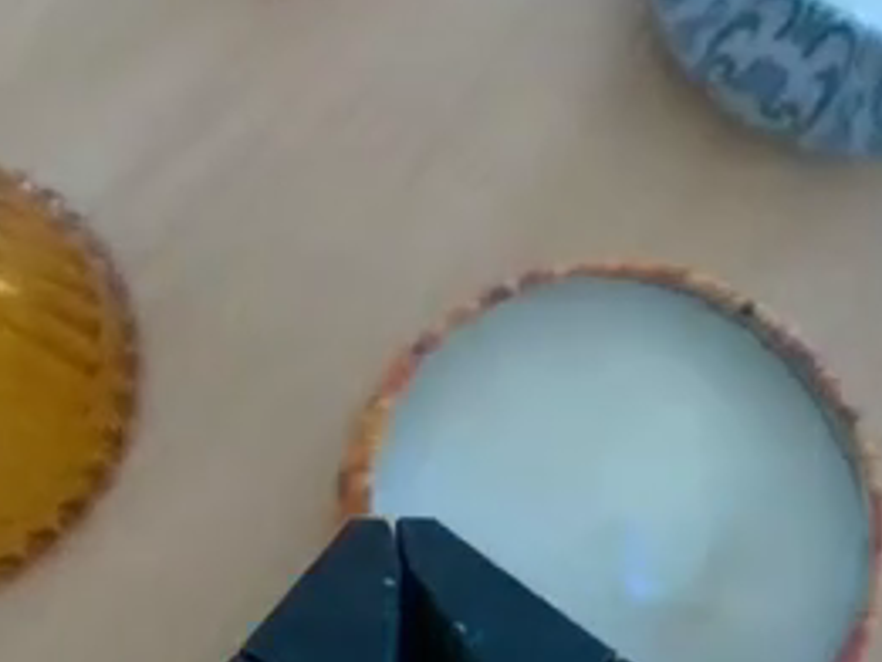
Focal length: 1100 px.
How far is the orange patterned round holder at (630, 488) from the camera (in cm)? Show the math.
Physical size ~ 5.7 cm
Opposite edges: (422, 339), (874, 590)
Apparent size = sqrt((874 - 422)**2 + (590 - 339)**2) = 517 px
Depth = focal length * physical size / apparent size = 1100 * 5.7 / 517 = 12.1 cm
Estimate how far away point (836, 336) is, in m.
0.160
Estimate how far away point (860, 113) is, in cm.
14.4
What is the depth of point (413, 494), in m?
0.125
